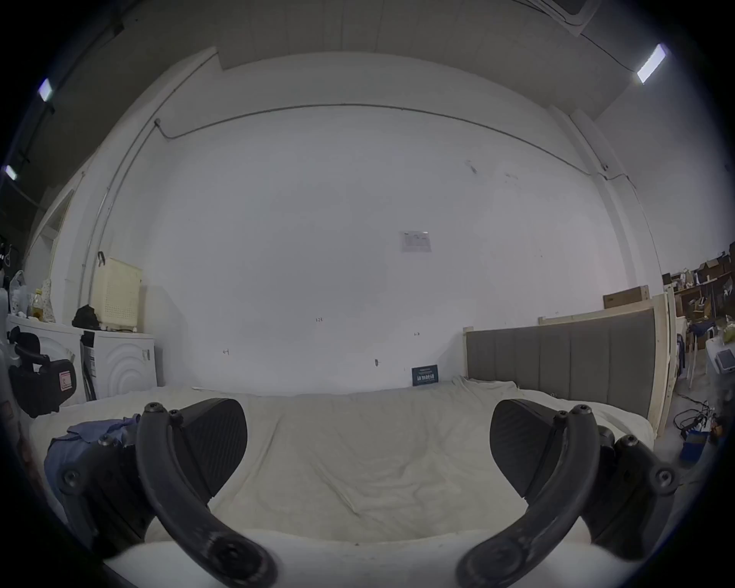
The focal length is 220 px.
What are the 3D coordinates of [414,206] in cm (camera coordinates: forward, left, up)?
(155.8, -36.0, 67.0)

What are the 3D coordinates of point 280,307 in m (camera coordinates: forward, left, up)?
(1.307, 0.550, -0.083)

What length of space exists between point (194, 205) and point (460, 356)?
2.424 m

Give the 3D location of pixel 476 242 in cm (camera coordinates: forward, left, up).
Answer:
(155.9, -86.5, 41.2)

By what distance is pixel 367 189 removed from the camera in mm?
1545

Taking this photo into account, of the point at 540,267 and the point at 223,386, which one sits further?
the point at 540,267

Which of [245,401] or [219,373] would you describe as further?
[219,373]

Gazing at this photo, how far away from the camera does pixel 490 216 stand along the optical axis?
1.635 m

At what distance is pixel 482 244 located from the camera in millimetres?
1562

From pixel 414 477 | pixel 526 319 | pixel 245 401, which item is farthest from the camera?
pixel 526 319

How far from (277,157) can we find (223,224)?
2.428 ft

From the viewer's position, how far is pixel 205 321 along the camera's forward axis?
1226mm

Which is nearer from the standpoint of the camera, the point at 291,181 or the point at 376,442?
the point at 376,442

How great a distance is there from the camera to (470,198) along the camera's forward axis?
1647 millimetres

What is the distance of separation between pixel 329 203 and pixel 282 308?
32.15 inches

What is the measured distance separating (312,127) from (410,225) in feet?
4.558

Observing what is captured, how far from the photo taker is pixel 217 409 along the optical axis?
2.52 inches

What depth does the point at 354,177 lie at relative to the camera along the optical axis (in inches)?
61.27

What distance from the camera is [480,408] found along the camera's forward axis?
2.240 feet

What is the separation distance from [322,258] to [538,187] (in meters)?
2.563

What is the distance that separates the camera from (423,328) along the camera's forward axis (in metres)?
1.378

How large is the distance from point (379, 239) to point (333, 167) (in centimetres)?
74.0

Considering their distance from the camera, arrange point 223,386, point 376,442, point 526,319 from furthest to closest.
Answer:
point 526,319 → point 223,386 → point 376,442
